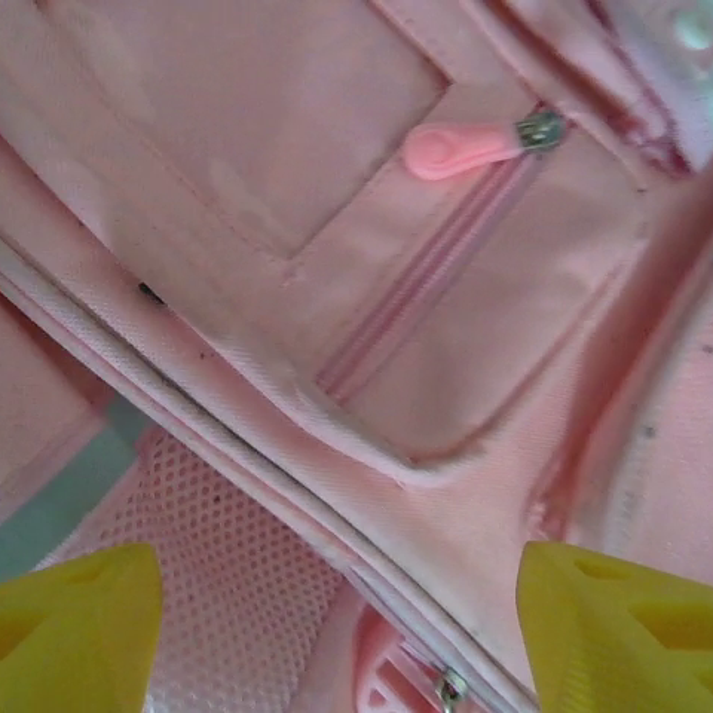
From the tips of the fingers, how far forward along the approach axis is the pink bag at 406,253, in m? Roughly 0.074 meters.
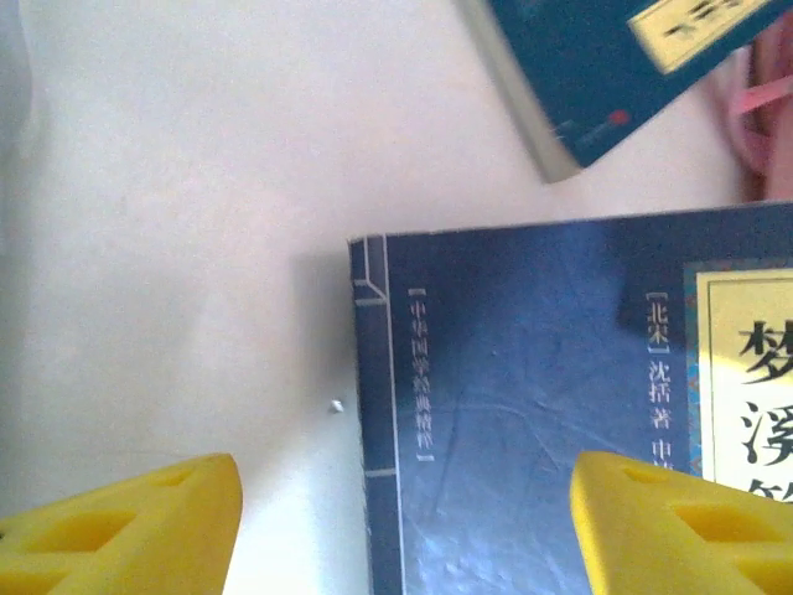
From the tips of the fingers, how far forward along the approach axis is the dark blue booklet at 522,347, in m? Roughly 0.034 meters.
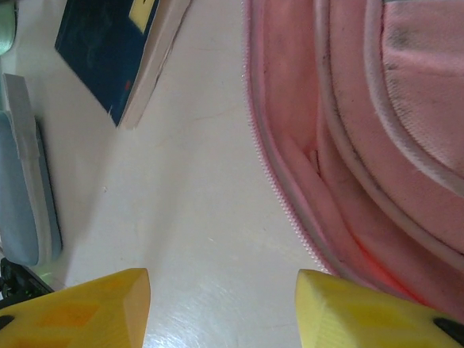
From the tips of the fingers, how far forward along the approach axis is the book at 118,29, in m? Roughly 0.194 meters.
